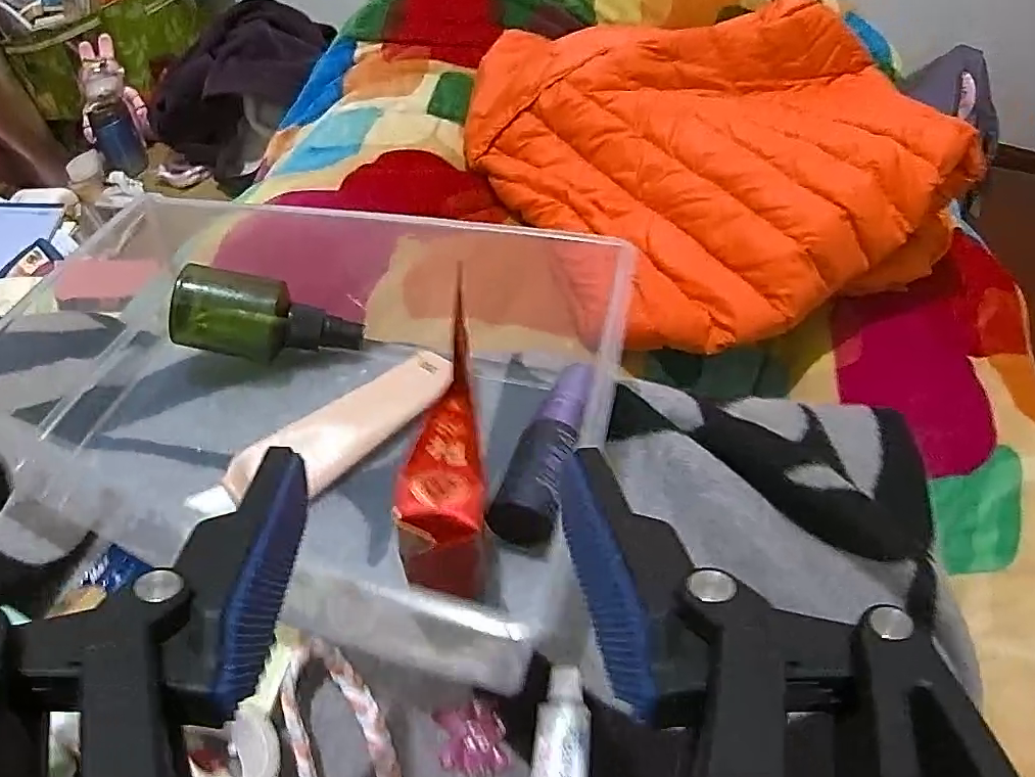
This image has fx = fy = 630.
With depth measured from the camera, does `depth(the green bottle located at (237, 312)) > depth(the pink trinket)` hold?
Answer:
Yes
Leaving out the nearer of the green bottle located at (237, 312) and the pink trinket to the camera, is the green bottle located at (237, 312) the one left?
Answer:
Yes
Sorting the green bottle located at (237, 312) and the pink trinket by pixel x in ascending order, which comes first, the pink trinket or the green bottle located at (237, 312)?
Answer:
The green bottle
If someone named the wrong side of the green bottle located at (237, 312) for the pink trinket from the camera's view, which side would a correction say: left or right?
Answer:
Right
